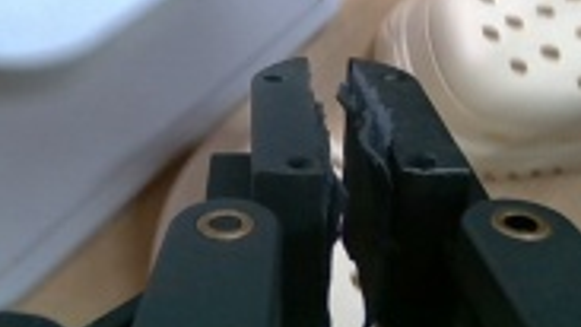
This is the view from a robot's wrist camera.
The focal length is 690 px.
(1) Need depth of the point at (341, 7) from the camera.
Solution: 370 mm
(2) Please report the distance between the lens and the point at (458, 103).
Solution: 305 mm
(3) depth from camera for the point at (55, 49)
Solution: 104 mm
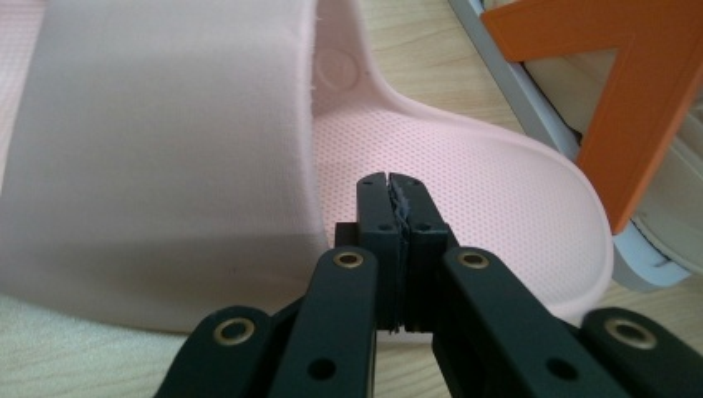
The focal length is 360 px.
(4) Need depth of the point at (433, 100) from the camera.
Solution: 193 mm
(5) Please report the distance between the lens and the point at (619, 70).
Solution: 153 mm
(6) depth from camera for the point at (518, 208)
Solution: 142 mm
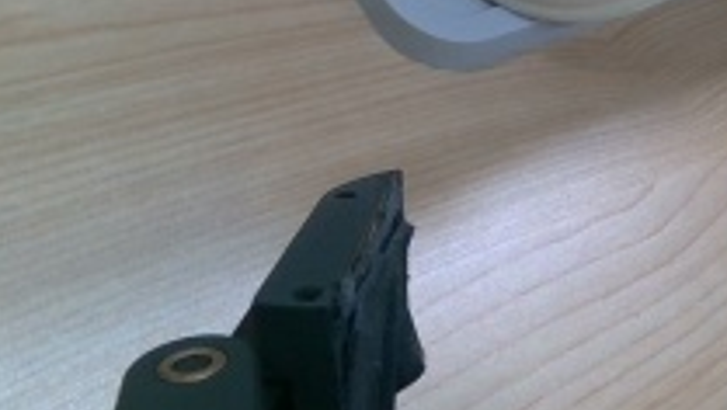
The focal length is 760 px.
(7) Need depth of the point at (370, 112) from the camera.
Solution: 198 mm
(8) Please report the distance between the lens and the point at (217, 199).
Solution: 179 mm
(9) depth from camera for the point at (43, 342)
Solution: 159 mm
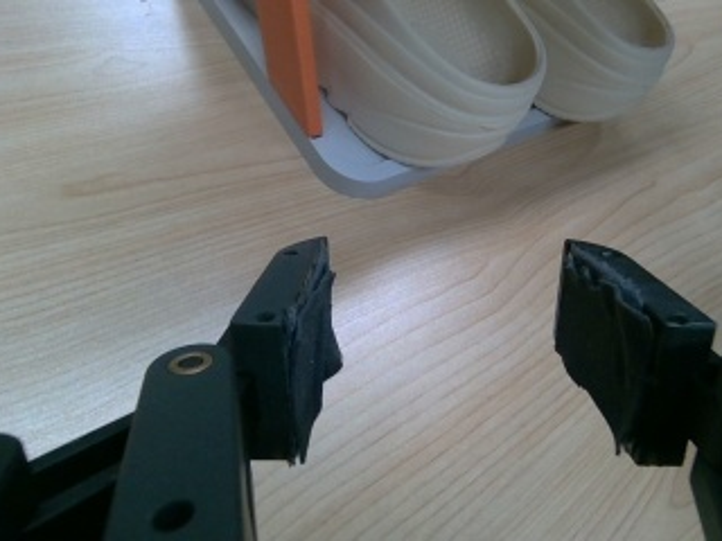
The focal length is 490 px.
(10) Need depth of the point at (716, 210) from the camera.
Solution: 306 mm
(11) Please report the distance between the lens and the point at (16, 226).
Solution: 178 mm
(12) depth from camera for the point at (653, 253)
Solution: 268 mm
